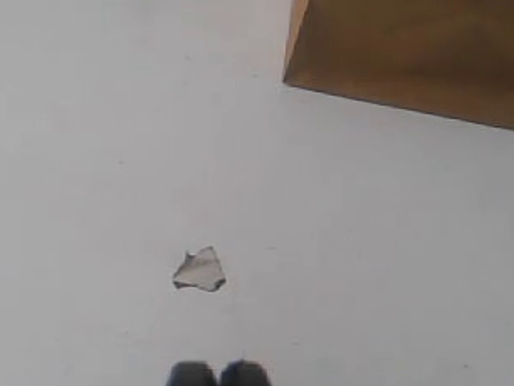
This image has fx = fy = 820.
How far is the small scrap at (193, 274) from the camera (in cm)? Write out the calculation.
Actual size ≈ 2.0 cm
Opposite edges: (174, 281), (220, 266)
Size in the image = √((220 − 174)² + (281 − 266)²) = 48 px
Distance from the camera = focal length × actual size ÷ size in the image = 820 × 2.0 ÷ 48 = 34.2 cm
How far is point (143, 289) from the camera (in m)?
0.325
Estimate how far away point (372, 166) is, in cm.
39.0
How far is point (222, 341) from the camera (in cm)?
31.4
